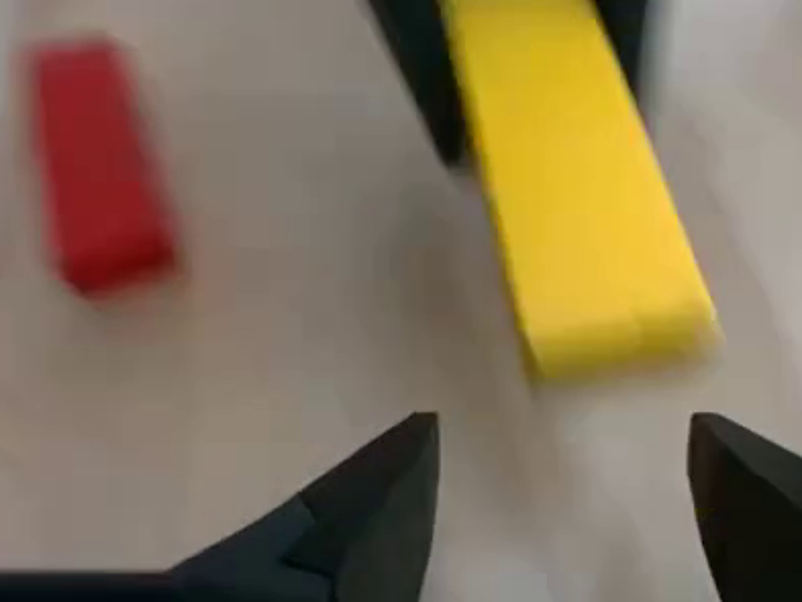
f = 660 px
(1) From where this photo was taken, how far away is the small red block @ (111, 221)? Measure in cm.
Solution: 14.9 centimeters
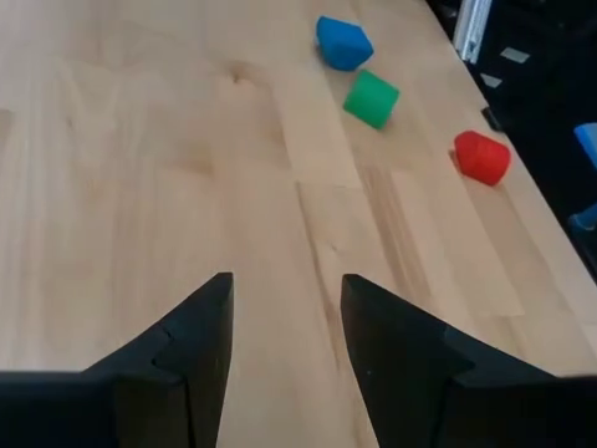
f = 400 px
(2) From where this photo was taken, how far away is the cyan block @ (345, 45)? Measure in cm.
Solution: 28.7 centimeters
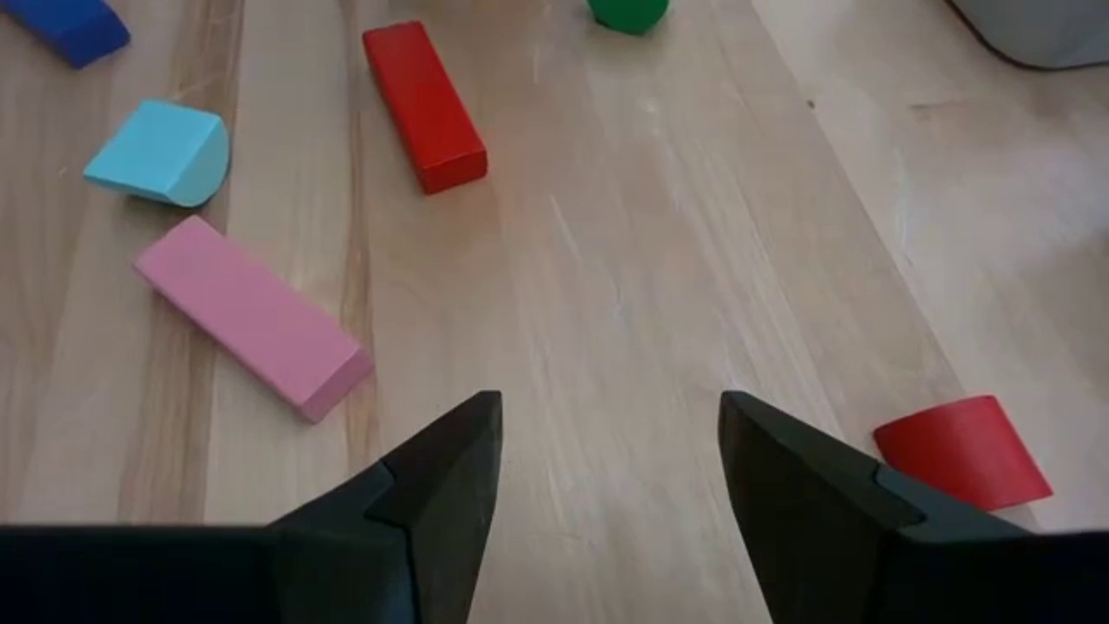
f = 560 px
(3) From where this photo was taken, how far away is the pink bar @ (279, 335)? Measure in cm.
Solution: 15.8 centimeters
